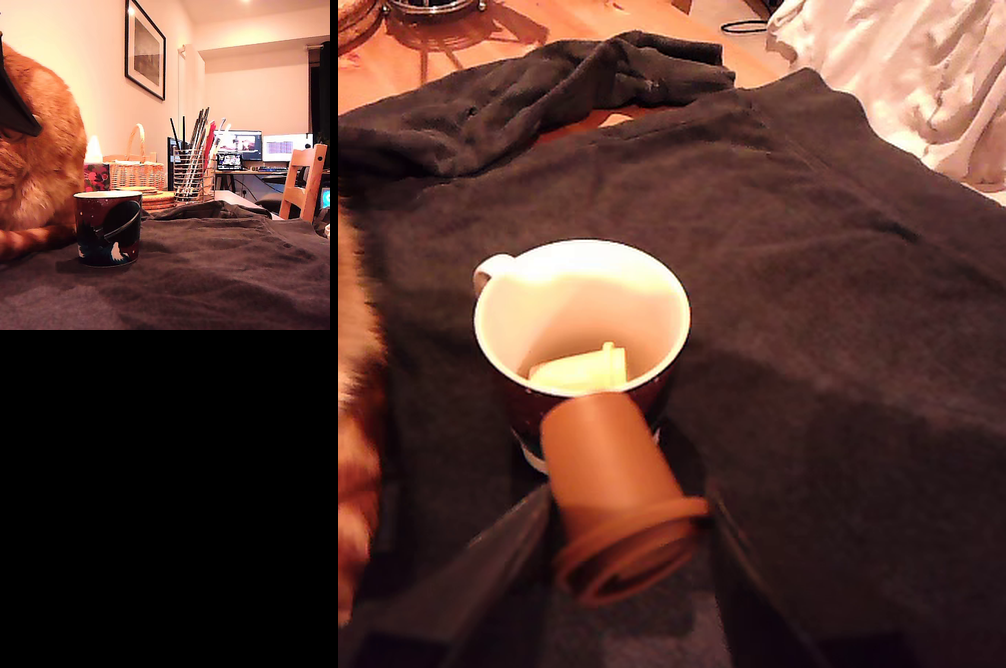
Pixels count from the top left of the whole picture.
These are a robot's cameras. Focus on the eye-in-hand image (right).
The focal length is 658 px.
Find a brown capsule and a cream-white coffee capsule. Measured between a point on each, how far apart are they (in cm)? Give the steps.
Brown capsule: pixel (610, 475), depth: about 11.9 cm
Cream-white coffee capsule: pixel (582, 369), depth: about 27.1 cm
Difference across the image: about 1.9 cm
Depth difference = 27.1 - 11.9 = 15.2 cm
Total distance = sqrt(difference across the image^2 + depth difference^2) = sqrt(1.9^2 + 15.2^2) = 15.3 cm
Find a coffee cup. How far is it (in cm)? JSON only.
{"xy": [582, 313], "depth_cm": 29.3}
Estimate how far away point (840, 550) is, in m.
0.27
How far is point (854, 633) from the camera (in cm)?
7.3
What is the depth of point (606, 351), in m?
0.28
